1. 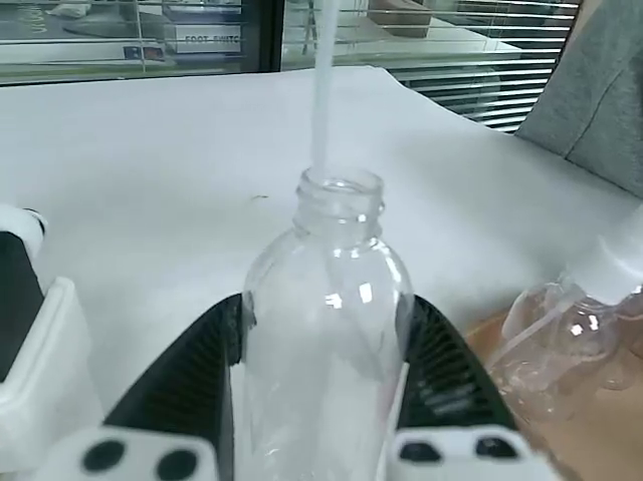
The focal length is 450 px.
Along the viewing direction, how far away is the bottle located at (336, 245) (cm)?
13

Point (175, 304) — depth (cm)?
28

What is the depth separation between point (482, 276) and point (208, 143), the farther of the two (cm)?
11

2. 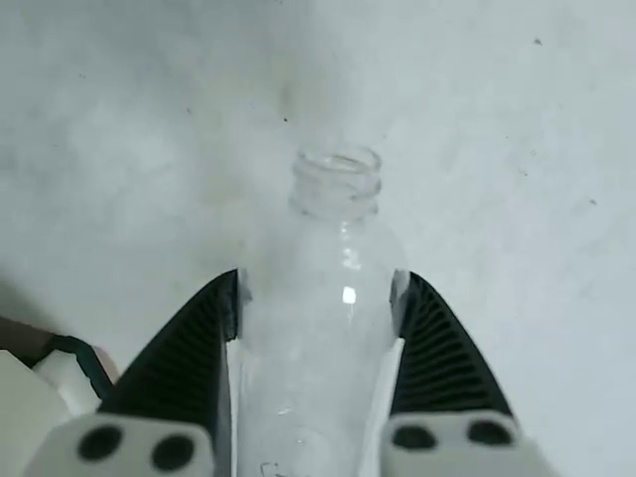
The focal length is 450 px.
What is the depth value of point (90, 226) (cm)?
18

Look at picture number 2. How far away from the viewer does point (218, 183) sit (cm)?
17

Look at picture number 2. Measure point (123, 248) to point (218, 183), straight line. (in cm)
5

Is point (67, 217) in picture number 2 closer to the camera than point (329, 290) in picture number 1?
no

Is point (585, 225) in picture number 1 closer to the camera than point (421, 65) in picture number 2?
no

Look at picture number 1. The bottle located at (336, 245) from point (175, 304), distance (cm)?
19

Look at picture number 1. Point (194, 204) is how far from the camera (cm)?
37

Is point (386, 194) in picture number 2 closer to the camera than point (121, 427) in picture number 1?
no

